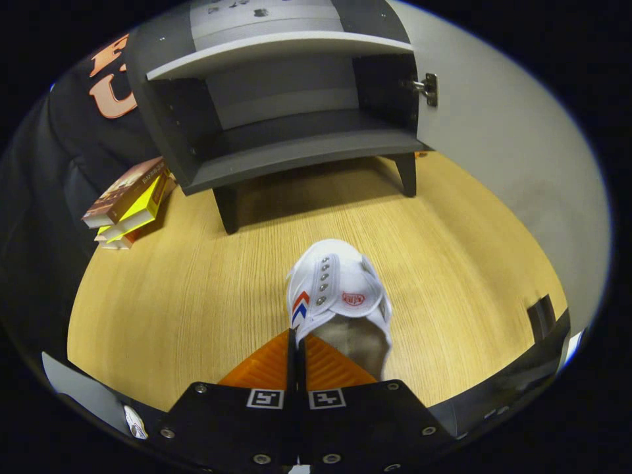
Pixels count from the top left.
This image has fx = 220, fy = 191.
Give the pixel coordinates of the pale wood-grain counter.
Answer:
187,309
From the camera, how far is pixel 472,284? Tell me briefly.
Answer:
The camera's distance to pixel 472,284 comes out to 237 mm.
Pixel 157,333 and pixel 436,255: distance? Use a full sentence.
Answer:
Taking depth into account, pixel 157,333 and pixel 436,255 are 437 mm apart.
